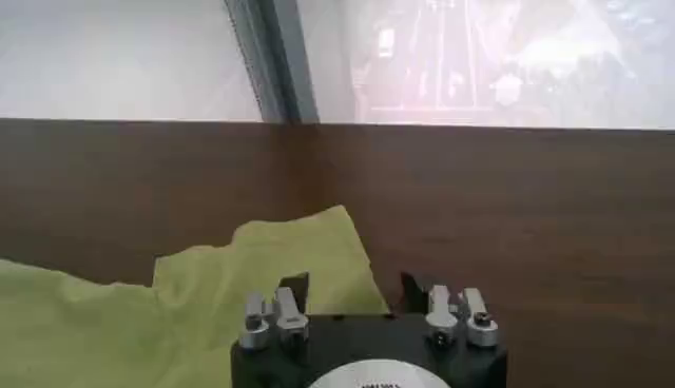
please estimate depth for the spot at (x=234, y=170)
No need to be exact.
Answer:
It's about 14in away.
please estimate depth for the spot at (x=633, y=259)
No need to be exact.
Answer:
It's about 9in away.
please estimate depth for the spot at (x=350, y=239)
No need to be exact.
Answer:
It's about 10in away.
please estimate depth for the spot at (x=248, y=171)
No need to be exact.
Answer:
It's about 14in away.
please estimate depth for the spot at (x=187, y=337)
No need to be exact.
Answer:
It's about 9in away.
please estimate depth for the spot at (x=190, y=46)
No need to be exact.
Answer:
It's about 22in away.
